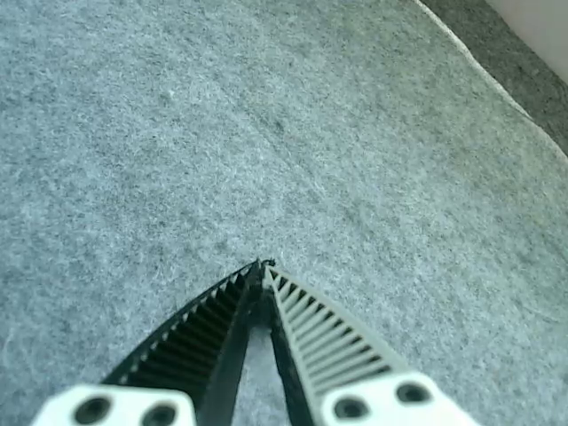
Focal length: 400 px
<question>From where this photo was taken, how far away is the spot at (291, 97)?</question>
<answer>Roughly 23.5 centimeters</answer>
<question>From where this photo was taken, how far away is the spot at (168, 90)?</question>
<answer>Roughly 20.5 centimeters</answer>
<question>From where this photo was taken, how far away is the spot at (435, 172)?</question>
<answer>Roughly 25.4 centimeters</answer>
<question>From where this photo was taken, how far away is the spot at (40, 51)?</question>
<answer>Roughly 18.8 centimeters</answer>
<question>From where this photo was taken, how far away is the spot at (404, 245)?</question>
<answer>Roughly 22.1 centimeters</answer>
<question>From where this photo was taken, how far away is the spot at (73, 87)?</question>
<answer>Roughly 18.6 centimeters</answer>
